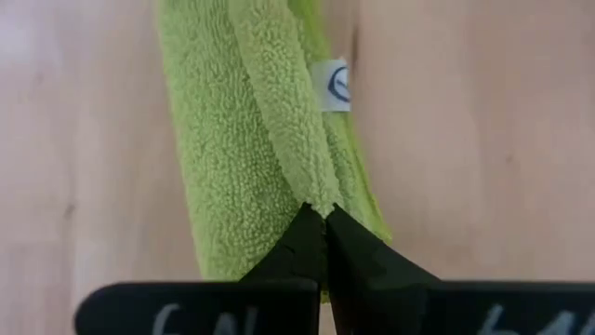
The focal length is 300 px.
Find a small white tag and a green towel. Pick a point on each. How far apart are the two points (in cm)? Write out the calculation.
Small white tag: pixel (329, 71), depth ≈ 13.3 cm
Green towel: pixel (267, 150), depth ≈ 12.2 cm
Offset across the image ≈ 4.4 cm
Depth offset = 13.3 - 12.2 = 1.1 cm
Total distance = √(offset across the image² + depth offset²) = √(4.4² + 1.1²) = 4.5 cm
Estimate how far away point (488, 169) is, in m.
0.136
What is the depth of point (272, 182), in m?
0.120
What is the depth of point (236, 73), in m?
0.126
